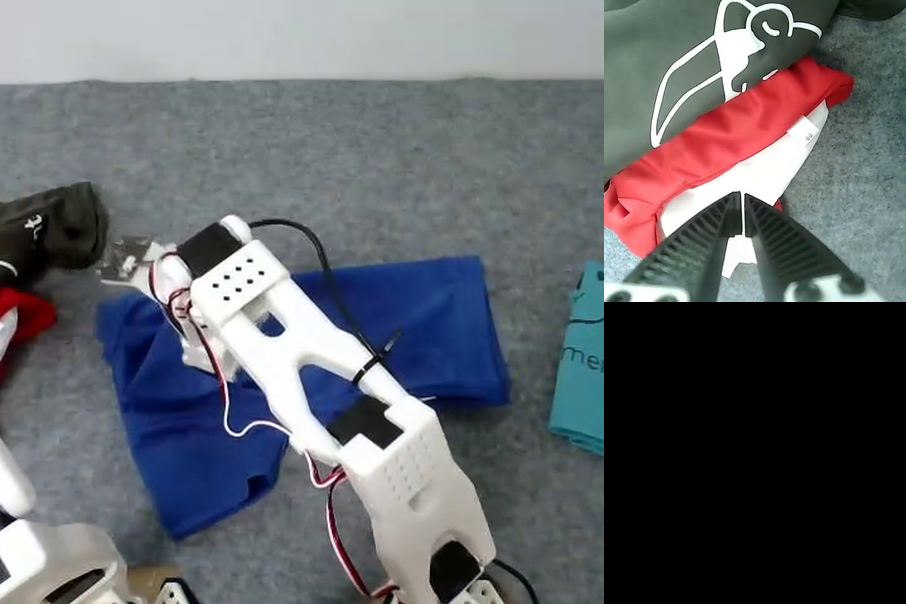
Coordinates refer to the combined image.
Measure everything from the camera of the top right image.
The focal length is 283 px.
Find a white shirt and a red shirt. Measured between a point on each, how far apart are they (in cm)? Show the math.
White shirt: at (759, 170), depth ≈ 19.2 cm
Red shirt: at (734, 132), depth ≈ 18.1 cm
Gap across the image ≈ 3.0 cm
Depth gap = 19.2 - 18.1 = 1.1 cm
Distance = sqrt(gap across the image^2 + depth gap^2) = sqrt(3.0^2 + 1.1^2) = 3.2 cm
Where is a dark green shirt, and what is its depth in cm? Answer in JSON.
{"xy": [633, 75], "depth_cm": 16.8}
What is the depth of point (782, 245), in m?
0.094
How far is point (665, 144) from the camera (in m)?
0.184
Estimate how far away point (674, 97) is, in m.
0.166
